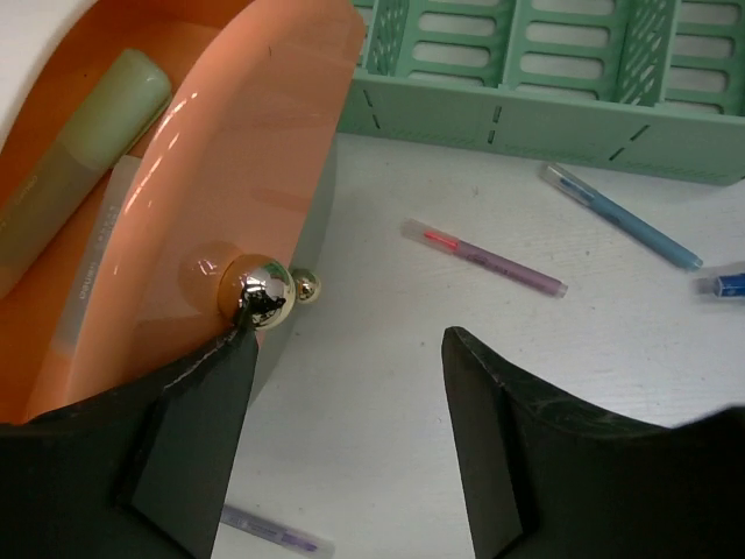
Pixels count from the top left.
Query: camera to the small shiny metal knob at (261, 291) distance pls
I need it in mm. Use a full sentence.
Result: The range from the camera to the small shiny metal knob at (261, 291) is 129 millimeters.
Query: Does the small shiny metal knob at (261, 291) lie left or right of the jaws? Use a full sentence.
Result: Relative to my fingers, the small shiny metal knob at (261, 291) is on my left.
